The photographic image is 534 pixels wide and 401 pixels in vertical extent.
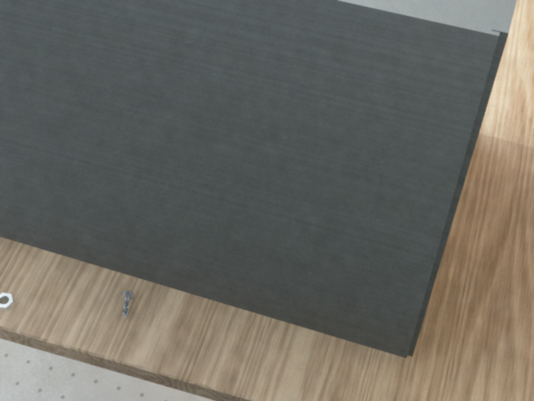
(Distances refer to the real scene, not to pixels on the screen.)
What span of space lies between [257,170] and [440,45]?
21.1 cm

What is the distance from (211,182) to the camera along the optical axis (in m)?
0.728

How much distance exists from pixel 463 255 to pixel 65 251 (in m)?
0.426

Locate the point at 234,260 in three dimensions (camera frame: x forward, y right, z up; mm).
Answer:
(818, -30, -56)

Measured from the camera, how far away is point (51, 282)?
35.91 inches

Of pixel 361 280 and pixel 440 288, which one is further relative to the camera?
pixel 440 288

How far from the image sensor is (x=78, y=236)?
0.885 meters

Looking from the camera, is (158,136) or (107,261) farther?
(107,261)

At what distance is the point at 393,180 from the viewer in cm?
64.7

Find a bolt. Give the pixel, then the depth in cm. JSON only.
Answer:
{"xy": [127, 297], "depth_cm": 89.2}

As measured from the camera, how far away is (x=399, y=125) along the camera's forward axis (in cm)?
59.7

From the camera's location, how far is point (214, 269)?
84.5 centimetres

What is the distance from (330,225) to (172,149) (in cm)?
14.5

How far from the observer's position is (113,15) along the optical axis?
23.81 inches

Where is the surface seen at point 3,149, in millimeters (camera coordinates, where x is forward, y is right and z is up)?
(798, -243, 47)

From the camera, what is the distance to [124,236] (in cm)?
85.2

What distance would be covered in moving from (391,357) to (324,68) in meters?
0.383
